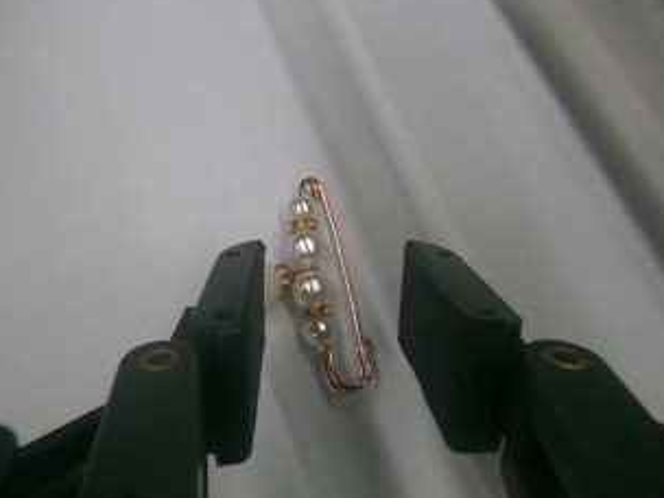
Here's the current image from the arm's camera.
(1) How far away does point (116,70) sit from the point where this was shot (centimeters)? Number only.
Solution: 14.4
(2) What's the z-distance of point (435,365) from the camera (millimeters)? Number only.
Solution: 85
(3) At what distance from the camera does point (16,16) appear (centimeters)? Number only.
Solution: 14.9
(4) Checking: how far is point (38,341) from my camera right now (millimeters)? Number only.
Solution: 115
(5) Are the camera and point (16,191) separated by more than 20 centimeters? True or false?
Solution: False.
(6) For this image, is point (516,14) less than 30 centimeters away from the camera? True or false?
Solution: True.
